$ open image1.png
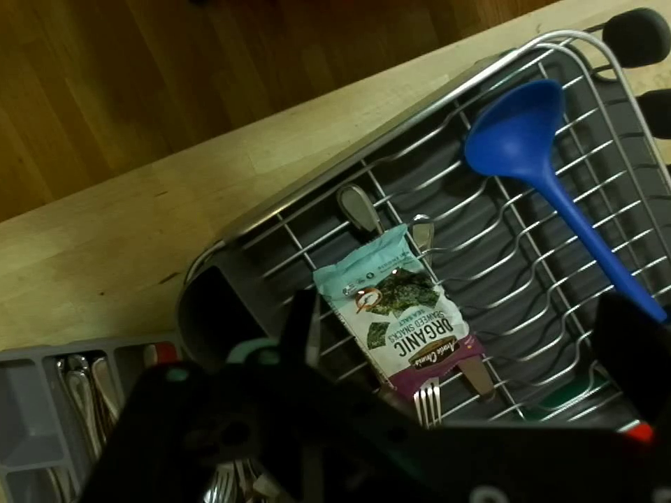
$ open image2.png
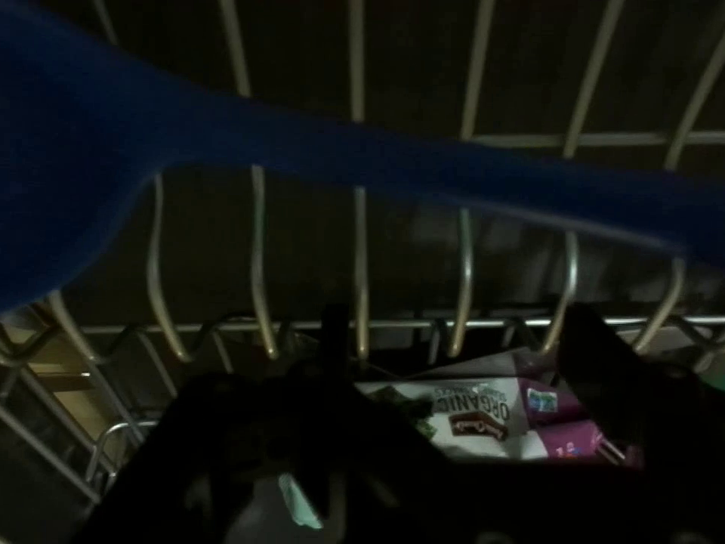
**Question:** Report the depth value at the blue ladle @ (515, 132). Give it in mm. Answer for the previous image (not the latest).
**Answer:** 414

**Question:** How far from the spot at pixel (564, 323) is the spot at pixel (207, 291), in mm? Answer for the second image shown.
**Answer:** 133

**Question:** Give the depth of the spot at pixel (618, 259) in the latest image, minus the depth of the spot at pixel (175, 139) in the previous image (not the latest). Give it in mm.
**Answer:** -1245

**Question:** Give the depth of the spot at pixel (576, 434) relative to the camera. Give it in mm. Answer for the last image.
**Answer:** 203

